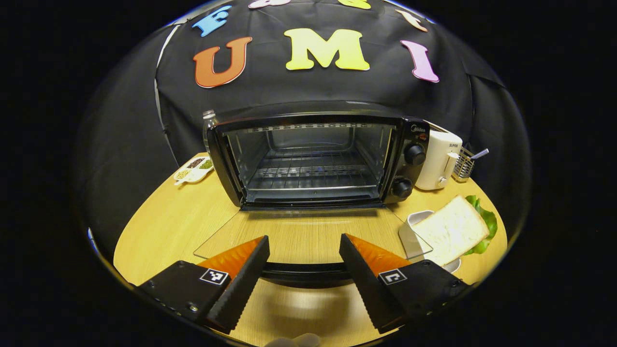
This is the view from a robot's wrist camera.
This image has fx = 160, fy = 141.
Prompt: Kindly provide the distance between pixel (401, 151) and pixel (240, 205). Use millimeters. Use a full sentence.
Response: Measured in 3D, the distance from pixel (401, 151) to pixel (240, 205) is 283 millimeters.

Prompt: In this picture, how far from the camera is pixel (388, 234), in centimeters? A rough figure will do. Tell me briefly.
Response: The z-distance from the camera to pixel (388, 234) is 21 centimeters.

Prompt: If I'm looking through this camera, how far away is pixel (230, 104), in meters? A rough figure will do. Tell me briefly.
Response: In camera coordinates, pixel (230, 104) has a depth of 0.53 meters.

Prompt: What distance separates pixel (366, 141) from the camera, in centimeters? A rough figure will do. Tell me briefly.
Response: Pixel (366, 141) sits 30 centimeters from the camera.

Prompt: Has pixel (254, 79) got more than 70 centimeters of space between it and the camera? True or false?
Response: false

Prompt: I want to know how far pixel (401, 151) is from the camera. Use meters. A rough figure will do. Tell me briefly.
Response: The camera sees pixel (401, 151) at a depth of 0.18 meters.

